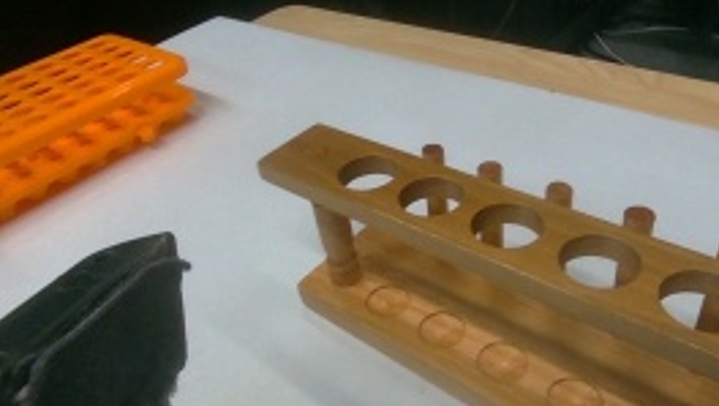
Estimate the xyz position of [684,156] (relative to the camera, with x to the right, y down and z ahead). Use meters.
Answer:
(0.188, -0.027, 0.330)

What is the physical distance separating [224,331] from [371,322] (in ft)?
0.254

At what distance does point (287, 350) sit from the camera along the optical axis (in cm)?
27.0

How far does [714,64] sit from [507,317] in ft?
5.812

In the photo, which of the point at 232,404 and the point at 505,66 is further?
the point at 505,66

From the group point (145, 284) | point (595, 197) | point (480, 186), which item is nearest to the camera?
point (145, 284)

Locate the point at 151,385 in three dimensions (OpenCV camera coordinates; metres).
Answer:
(-0.027, 0.024, 0.078)

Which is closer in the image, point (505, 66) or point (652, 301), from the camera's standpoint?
point (652, 301)

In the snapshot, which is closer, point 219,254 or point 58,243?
point 219,254

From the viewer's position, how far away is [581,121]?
0.378m

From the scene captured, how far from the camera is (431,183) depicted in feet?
0.690

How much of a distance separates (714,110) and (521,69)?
0.153 meters

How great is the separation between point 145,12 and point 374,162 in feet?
3.827

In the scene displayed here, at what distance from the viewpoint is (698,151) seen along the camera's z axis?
1.085ft

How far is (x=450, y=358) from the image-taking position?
232 millimetres

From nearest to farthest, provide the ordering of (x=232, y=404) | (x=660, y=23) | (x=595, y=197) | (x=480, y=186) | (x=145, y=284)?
(x=145, y=284) → (x=480, y=186) → (x=232, y=404) → (x=595, y=197) → (x=660, y=23)

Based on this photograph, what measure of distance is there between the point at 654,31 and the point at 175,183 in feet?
6.231

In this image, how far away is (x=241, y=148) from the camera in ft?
1.389

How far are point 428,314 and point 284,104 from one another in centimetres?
26.2

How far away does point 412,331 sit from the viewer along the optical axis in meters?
0.246

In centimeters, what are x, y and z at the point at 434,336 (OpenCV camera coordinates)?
(3.1, 5.6, 24.3)

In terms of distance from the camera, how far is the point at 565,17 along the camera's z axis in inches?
67.30

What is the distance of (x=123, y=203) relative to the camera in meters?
0.393
